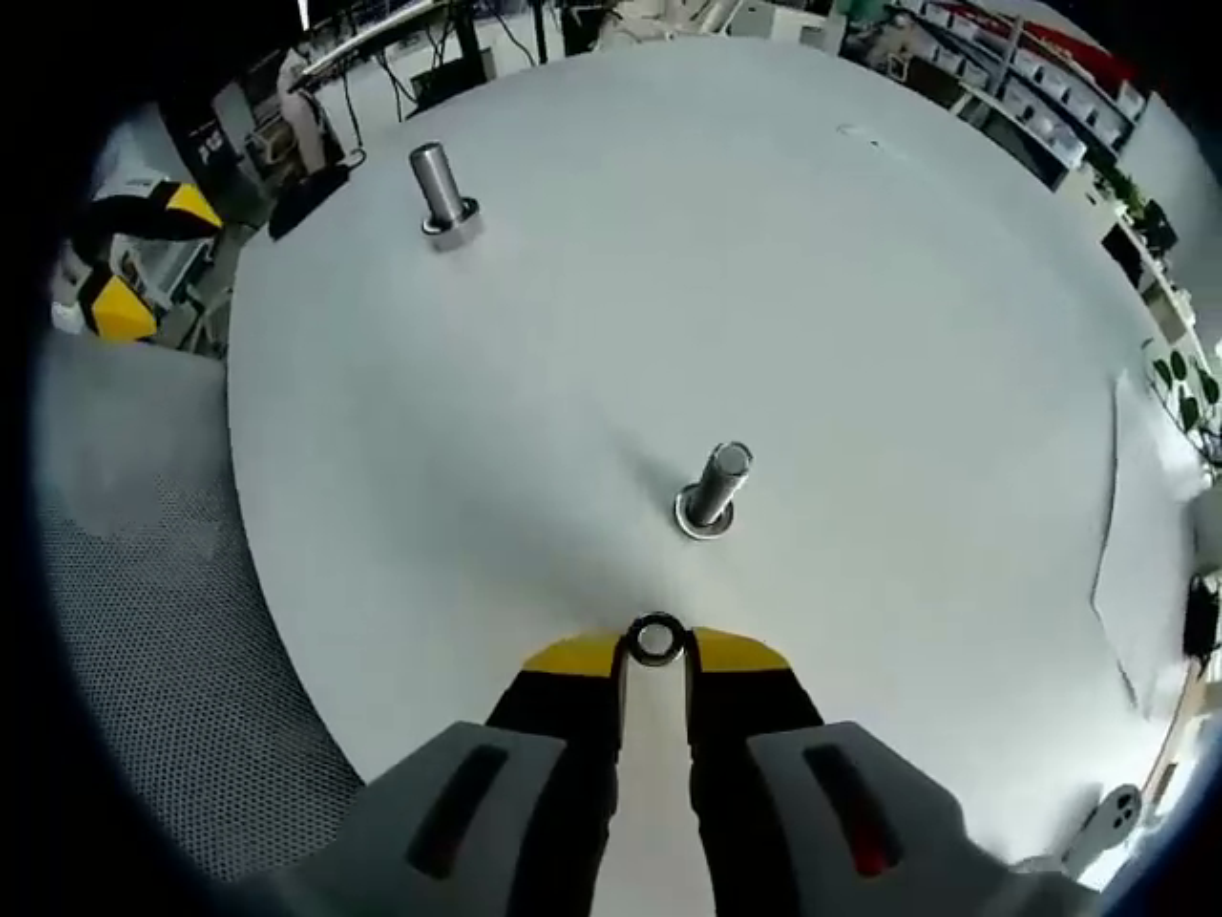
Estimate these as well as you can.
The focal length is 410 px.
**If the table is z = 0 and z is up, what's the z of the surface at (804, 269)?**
~0.0cm.

